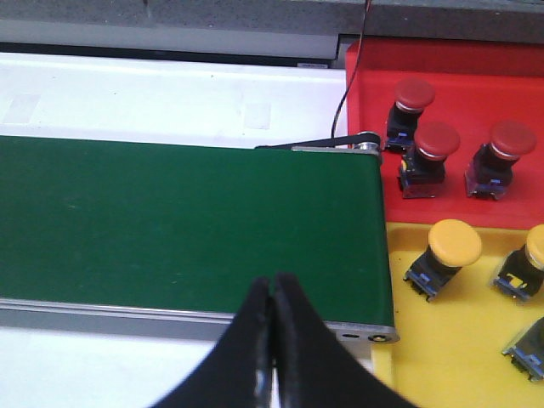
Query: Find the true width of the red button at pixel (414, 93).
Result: About 3.6 cm.
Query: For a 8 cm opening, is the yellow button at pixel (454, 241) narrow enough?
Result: Yes.
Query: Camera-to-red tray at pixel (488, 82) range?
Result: About 50.7 cm.
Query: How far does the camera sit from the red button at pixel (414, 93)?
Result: About 39.4 cm.
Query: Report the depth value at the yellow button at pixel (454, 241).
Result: About 30.8 cm.
